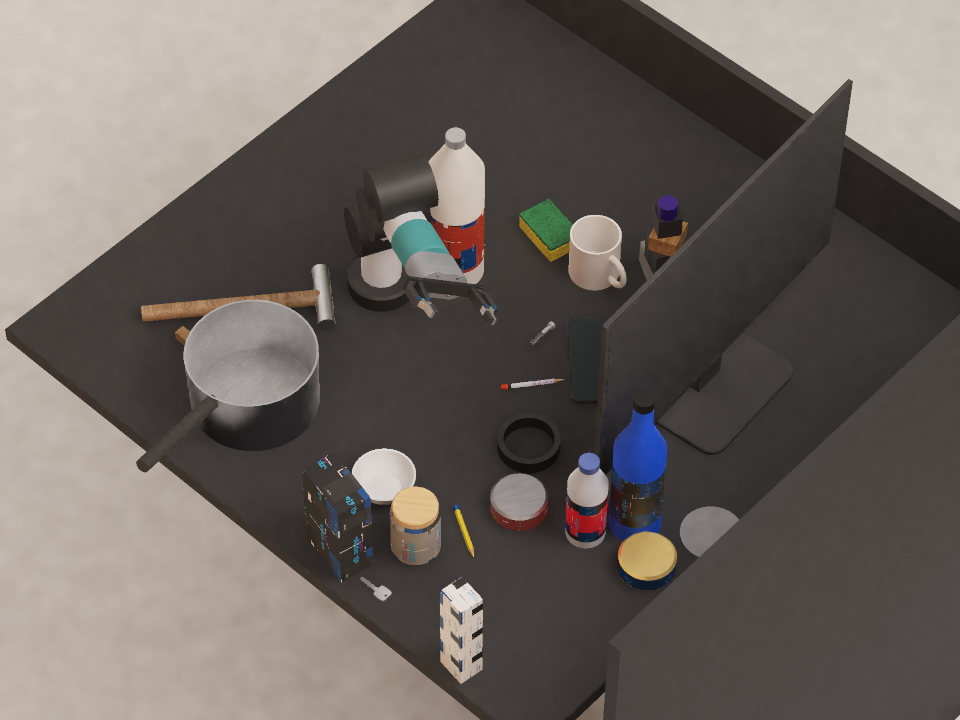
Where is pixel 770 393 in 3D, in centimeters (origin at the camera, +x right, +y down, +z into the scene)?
(43.8, 5.0, 475.3)

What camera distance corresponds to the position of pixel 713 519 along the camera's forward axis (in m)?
4.619

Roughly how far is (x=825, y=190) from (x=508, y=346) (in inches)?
21.14

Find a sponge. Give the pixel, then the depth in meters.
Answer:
(547, 229), 4.919 meters

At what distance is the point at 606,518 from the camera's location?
180.23 inches

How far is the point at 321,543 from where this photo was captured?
4.549m

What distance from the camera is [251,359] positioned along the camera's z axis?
188.81 inches

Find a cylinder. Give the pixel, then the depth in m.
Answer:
(667,208), 4.746 m

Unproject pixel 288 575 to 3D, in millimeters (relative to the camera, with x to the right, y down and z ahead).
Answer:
(-342, 384, 5628)

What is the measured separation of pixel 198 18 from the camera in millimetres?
6464

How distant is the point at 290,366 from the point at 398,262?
0.754 ft

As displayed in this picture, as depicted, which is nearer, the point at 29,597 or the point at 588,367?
the point at 588,367

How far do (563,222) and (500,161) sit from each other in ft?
0.608

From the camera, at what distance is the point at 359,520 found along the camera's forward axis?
4.463m

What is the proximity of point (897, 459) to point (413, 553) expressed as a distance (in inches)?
27.82

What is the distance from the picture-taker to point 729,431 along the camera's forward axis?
4710 mm

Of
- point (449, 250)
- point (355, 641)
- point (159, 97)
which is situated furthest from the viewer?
point (159, 97)

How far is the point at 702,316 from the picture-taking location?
4.566m

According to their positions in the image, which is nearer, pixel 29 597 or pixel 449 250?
pixel 449 250
